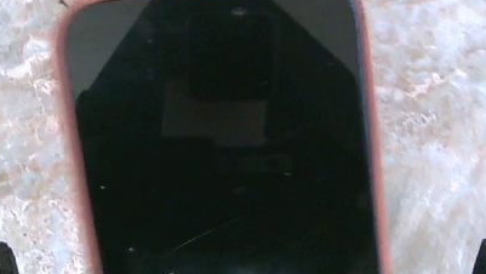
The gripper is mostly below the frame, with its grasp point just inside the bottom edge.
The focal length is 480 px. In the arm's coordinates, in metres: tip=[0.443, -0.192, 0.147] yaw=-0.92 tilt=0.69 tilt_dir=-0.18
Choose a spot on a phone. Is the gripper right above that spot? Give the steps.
Phone: at (233, 199)
Spot straight below the gripper: (208, 245)
Error right in the picture ≈ 0.006 m
Error up in the picture ≈ 0.011 m
Picture right, in the arm's axes = (cos(yaw), sin(yaw)) = (cos(-0.92), sin(-0.92)) = (0.606, -0.796)
Picture up, in the arm's axes = (-sin(yaw), cos(yaw)) = (0.796, 0.606)
Move = error right × picture right + error up × picture up = 0.006 × (0.606, -0.796) + 0.011 × (0.796, 0.606) = (0.012, 0.002) m
Target = tip + move = (0.443, -0.192) + (0.012, 0.002) = (0.455, -0.190) m
Length of the move = √(0.012² + 0.002²) = 0.012 m
Lined up (within 0.02 m)? 0.012 < 0.02, so yes
